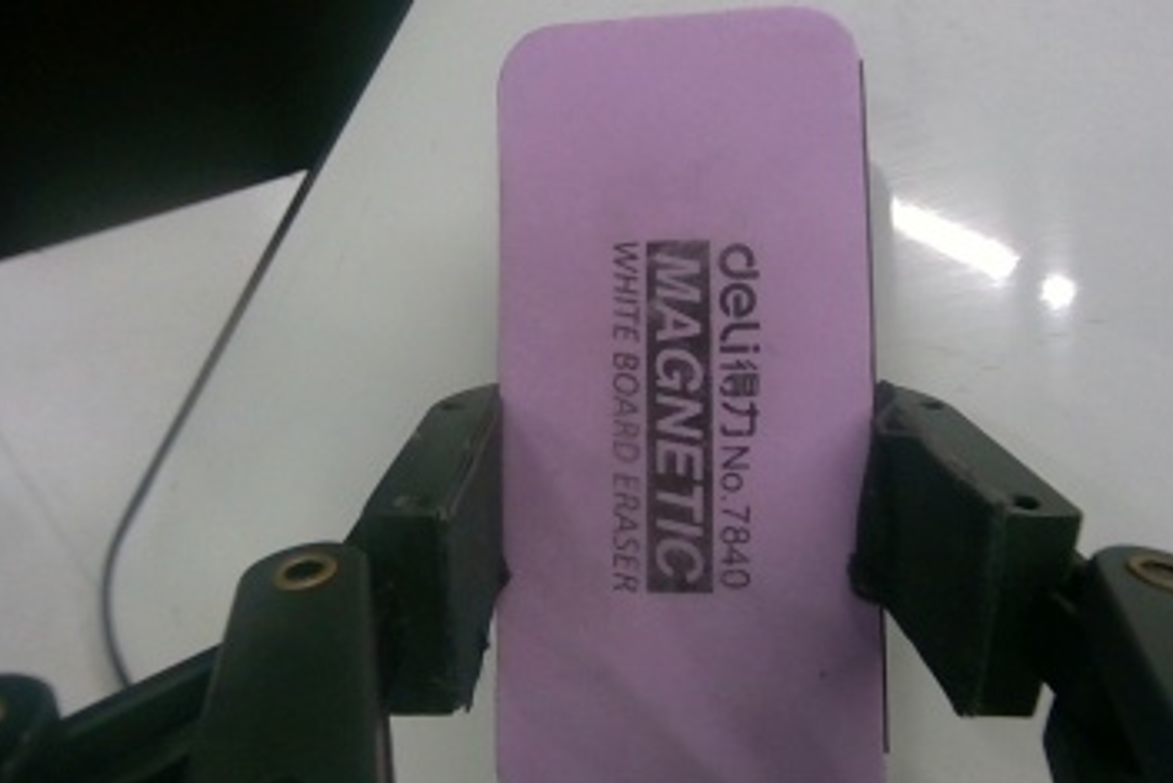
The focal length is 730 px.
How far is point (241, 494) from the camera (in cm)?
17.4
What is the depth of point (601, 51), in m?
0.091
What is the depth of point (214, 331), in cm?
31.2
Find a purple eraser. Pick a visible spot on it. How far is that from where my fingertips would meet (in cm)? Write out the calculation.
Where the fingertips would meet: at (675, 441), depth ≈ 11.2 cm
Purple eraser: at (691, 688), depth ≈ 9.1 cm
Ahead = object depth - fingertip depth = 9.1 - 11.2 = -2.1 cm
Right of the fingertips ≈ 0.0 cm
Down from the fingertips ≈ 3.0 cm
Distance = √(ahead² + right² + down²) = √((-2.1)² + 0.0² + 3.0²) = 3.7 cm
